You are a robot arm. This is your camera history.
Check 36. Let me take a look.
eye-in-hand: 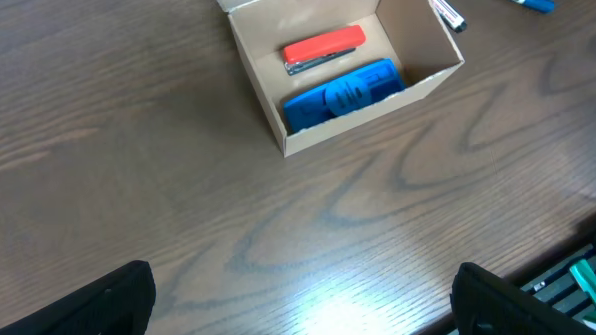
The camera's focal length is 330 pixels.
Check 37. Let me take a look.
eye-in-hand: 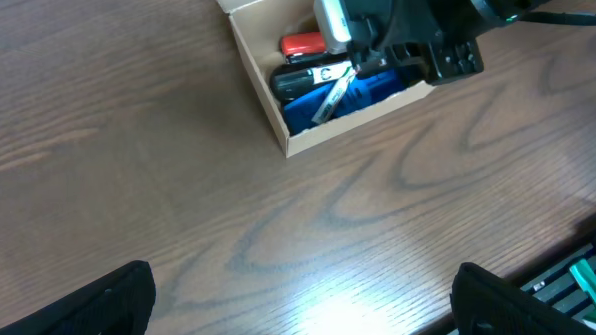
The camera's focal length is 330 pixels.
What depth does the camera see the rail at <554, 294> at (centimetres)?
35.4
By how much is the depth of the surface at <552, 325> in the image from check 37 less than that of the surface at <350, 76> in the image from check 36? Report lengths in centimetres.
31.7
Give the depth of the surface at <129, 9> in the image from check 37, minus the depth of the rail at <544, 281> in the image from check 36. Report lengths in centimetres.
5.5
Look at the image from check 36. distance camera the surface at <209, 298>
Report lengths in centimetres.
35.9
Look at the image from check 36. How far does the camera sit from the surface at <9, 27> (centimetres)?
40.2
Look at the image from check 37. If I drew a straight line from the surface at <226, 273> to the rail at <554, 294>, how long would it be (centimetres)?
36.4
